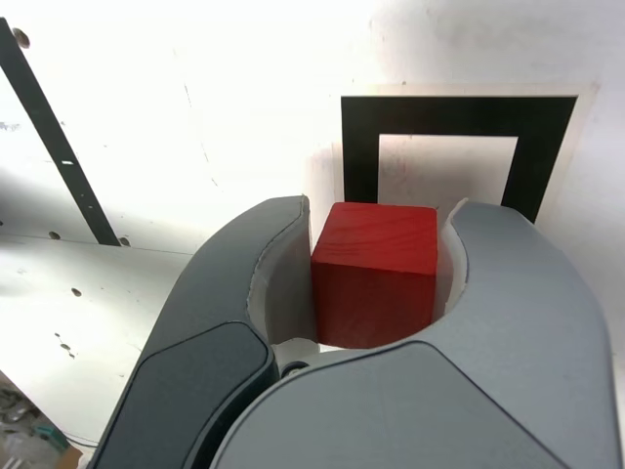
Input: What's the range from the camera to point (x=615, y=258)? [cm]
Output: It's 19.3 cm away.
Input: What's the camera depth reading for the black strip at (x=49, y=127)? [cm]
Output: Approximately 22.9 cm.
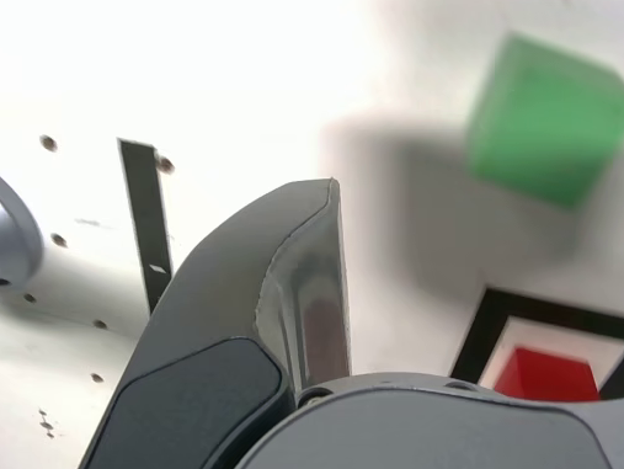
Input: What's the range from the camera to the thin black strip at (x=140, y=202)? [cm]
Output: It's 25.8 cm away.
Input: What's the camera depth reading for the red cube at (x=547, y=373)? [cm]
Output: Approximately 24.2 cm.
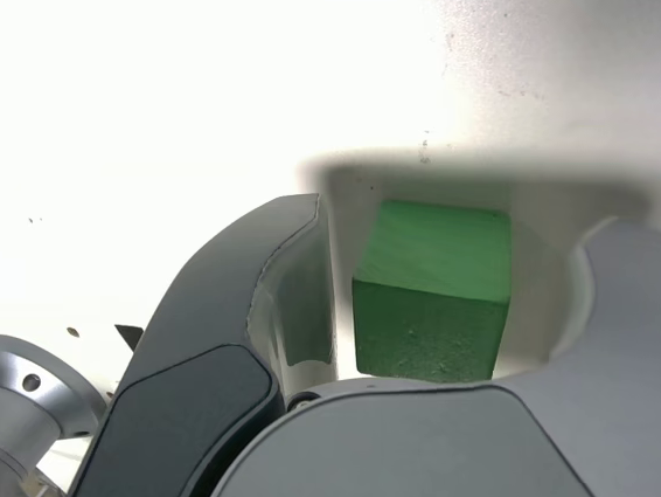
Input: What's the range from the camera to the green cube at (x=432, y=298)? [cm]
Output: It's 11.7 cm away.
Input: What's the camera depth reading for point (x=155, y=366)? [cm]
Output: Approximately 7.3 cm.
